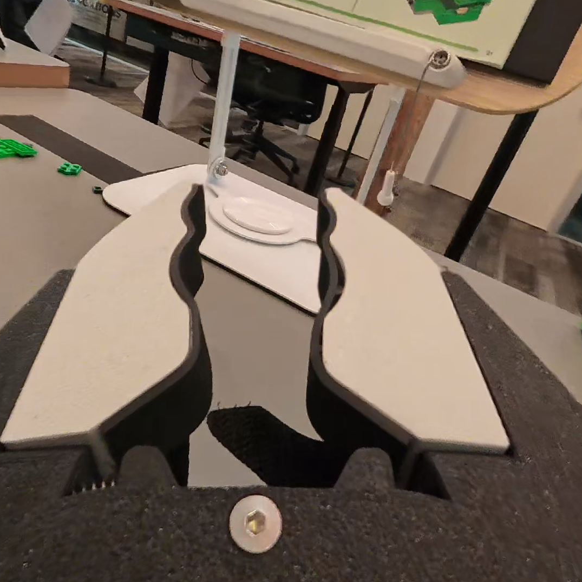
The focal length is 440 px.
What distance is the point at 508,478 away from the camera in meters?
0.07

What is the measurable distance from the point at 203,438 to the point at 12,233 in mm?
183

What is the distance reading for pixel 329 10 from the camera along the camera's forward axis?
0.26 m

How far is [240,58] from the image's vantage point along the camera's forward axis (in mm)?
1608

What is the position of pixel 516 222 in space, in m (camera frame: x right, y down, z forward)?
(1.717, -0.557, 3.443)

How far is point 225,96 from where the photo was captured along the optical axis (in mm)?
359

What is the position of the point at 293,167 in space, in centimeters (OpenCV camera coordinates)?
(0.5, -81.9, 275.3)

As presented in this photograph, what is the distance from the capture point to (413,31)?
0.25m

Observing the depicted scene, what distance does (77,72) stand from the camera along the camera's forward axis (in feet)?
11.28

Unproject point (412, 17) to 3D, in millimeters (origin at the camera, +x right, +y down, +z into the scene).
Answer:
(74, -167, 248)

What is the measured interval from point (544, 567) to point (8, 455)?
68 mm

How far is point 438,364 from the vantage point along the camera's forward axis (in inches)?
3.05

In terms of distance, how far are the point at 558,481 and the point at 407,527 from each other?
0.02m

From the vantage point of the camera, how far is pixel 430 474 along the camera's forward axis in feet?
0.22

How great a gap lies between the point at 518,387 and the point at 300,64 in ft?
5.30

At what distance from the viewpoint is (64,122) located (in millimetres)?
449
